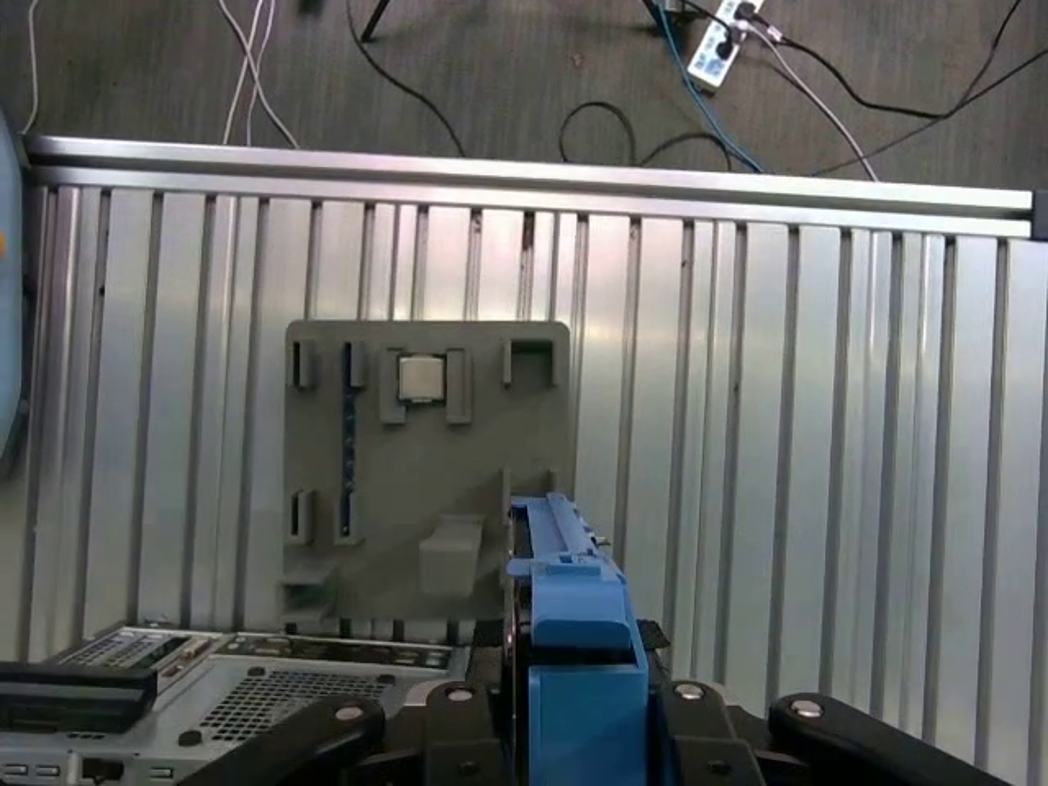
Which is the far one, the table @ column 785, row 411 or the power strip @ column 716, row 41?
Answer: the power strip
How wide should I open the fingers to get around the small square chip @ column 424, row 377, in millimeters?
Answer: 32 mm
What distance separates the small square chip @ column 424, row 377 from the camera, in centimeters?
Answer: 47 cm
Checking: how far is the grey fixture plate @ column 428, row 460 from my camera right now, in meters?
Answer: 0.47 m
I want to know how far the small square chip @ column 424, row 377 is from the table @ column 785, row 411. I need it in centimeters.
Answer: 27 cm
